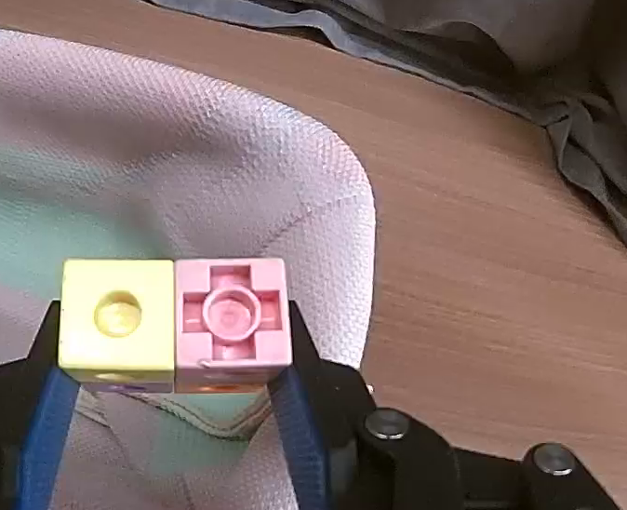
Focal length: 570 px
Input: How far from pixel 221,301 is pixel 76,506? Give it in cm.
Output: I'd say 7.4 cm.
Input: From the camera, how far is pixel 76,506? Give it in cm.
Output: 12.5 cm or so.
Input: If you measured straight from pixel 276,214 to pixel 150,248 with a ruler, what would you get? Give it in cm.
Output: It comes to 6.9 cm.
Input: ok so pixel 349,361 and pixel 442,381, which one is further away from the camera in this shot
Output: pixel 442,381
Input: Is pixel 249,195 more remote from the camera than pixel 221,301?
Output: Yes
Input: Depth comparison between pixel 150,248 and pixel 276,214: which is farther?
Output: That's pixel 150,248.
Input: Q: distance between pixel 442,381 and pixel 349,361? Give it in cm.
Output: Best guess: 14.9 cm.
